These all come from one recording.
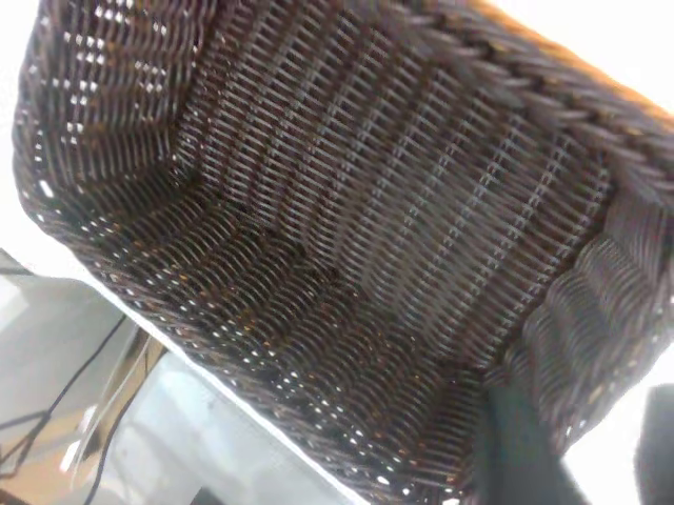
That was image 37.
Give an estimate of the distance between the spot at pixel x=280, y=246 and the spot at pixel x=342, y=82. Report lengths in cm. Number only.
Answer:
10.4
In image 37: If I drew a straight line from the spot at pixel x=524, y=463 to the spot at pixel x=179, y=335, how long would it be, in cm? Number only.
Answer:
24.7
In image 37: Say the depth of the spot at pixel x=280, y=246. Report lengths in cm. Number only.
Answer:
39.3
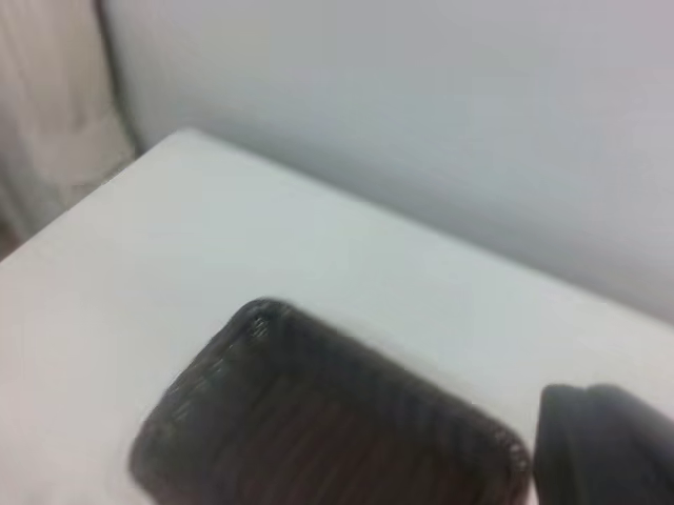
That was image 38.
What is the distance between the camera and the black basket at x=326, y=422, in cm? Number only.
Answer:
60.7
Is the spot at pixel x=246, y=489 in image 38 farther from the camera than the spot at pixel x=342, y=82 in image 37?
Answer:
yes
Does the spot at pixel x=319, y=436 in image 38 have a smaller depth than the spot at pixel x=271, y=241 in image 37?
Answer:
no
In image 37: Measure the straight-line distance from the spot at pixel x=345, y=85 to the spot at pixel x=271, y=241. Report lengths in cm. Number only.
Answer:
10.3
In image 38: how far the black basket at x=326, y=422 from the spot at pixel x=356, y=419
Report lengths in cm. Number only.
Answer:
2.8
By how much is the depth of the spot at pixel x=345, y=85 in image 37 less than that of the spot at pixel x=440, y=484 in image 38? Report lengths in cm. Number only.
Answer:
19.9
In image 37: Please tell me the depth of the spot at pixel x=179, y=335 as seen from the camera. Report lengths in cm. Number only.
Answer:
31.8
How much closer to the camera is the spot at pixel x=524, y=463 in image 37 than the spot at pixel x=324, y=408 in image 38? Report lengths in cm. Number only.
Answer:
52.2
